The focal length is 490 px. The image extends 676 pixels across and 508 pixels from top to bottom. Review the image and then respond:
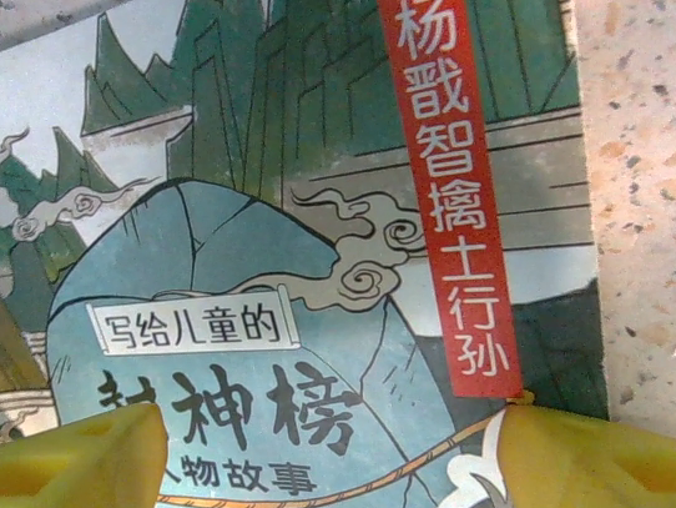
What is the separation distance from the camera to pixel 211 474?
0.408 feet

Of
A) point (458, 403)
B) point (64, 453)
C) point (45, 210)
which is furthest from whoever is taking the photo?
point (45, 210)

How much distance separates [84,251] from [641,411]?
12.1 centimetres

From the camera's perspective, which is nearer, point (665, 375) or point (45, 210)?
point (665, 375)

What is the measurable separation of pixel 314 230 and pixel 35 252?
3.13 inches

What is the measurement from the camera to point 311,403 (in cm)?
10.6

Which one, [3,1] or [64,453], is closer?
[64,453]

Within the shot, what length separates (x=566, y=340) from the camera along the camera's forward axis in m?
0.08

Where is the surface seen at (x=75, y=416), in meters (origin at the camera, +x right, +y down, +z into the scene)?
(-0.075, 0.046, 0.138)

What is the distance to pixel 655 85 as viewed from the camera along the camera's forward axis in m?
0.07

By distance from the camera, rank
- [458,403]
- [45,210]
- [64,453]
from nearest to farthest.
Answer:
[64,453] → [458,403] → [45,210]

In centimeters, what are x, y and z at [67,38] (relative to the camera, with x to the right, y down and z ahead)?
(-5.8, -4.6, 10.2)

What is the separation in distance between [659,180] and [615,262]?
0.045ft

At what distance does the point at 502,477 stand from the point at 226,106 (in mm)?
89

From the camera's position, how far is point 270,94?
0.09 metres

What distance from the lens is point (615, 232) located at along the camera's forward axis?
0.08 meters

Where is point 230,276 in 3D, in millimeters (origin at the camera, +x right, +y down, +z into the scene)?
(-23, 5, 103)

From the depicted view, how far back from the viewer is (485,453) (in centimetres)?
9.5

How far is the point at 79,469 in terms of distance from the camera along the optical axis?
0.07 metres

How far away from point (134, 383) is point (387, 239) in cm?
7.9

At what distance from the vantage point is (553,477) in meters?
0.07

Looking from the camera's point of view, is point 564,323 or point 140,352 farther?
point 140,352

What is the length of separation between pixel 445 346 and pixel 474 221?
24mm
